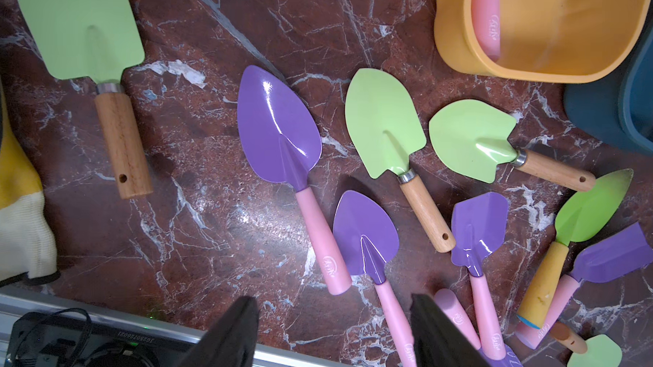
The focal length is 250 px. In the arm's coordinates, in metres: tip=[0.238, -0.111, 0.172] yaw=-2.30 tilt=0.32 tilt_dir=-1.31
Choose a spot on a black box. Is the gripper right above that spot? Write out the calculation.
Black box: at (83, 352)
Spot straight below the gripper: (305, 192)
Error right in the image ≈ -0.219 m
Error up in the image ≈ -0.142 m
Image right, in the arm's axes = (cos(yaw), sin(yaw)) = (cos(-2.30), sin(-2.30)) = (-0.666, -0.746)
Image up, in the arm's axes = (-sin(yaw), cos(yaw)) = (0.746, -0.666)
Move = error right × image right + error up × image up = -0.219 × (-0.666, -0.746) + (-0.142) × (0.746, -0.666) = (0.040, 0.258) m
New position = tip + move = (0.238, -0.111) + (0.040, 0.258) = (0.278, 0.147) m
Length of the move = √(0.040² + 0.258²) = 0.261 m
Lined up (within 0.02 m)? 0.261 ≥ 0.02, so no
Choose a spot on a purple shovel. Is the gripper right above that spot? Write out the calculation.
Purple shovel: at (278, 130)
Spot straight below the gripper: (305, 192)
Error right in the image ≈ -0.024 m
Error up in the image ≈ 0.057 m
Image right, in the arm's axes = (cos(yaw), sin(yaw)) = (cos(-2.30), sin(-2.30)) = (-0.666, -0.746)
Image up, in the arm's axes = (-sin(yaw), cos(yaw)) = (0.746, -0.666)
Move = error right × image right + error up × image up = -0.024 × (-0.666, -0.746) + 0.057 × (0.746, -0.666) = (0.059, -0.020) m
New position = tip + move = (0.238, -0.111) + (0.059, -0.020) = (0.297, -0.131) m
Length of the move = √(0.059² + (-0.020)²) = 0.062 m
Lined up (within 0.02 m)? 0.062 ≥ 0.02, so no
